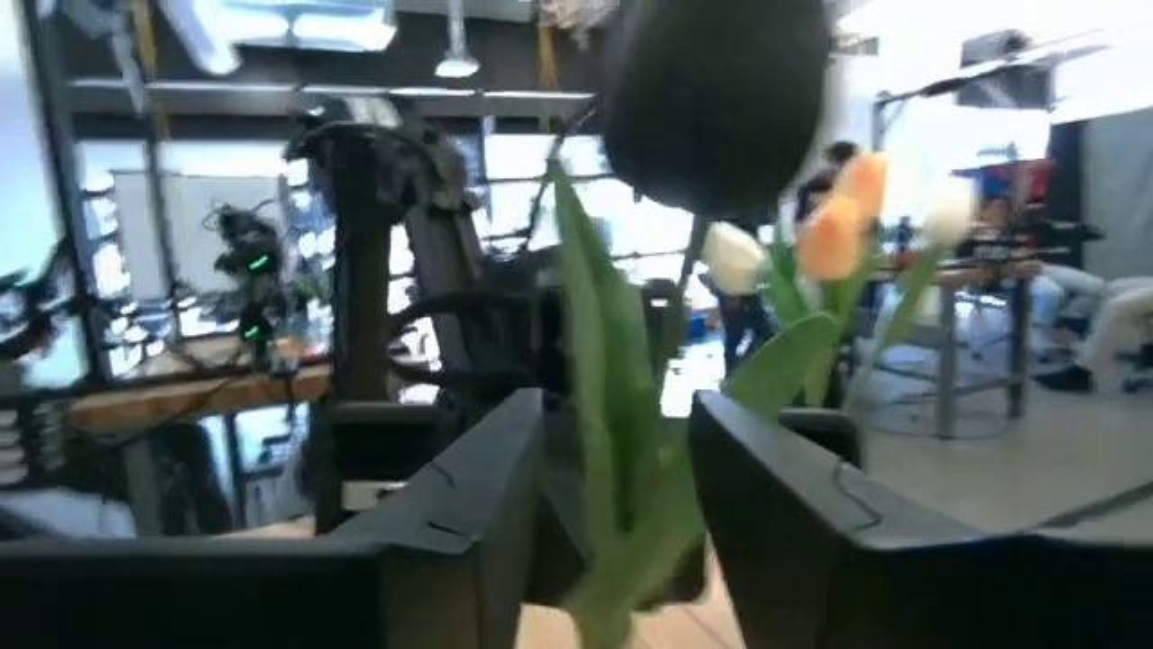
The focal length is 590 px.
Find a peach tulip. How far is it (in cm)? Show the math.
Pixel: (831, 246)
Edge pixels: (829, 199), (829, 280)
Apparent span = 280 − 199 = 81 px
Real span ≈ 4.4 cm
Depth = focal length × real span ÷ apparent span = 590 × 4.4 ÷ 81 = 32.0 cm
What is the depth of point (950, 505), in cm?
224.0
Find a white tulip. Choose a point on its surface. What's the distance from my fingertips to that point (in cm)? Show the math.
Where the fingertips would meet: pixel (630, 418), depth ≈ 10.9 cm
White tulip: pixel (950, 215), depth ≈ 38.2 cm
Forward = object depth − fingertip depth = 38.2 − 10.9 = 27.3 cm
Right of the fingertips ≈ 23.7 cm
Down from the fingertips ≈ -8.6 cm
Distance = √(forward² + right² + down²) = √(27.3² + 23.7² + (-8.6)²) = 37.2 cm
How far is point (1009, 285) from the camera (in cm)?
298.4
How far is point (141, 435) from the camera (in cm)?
131.1
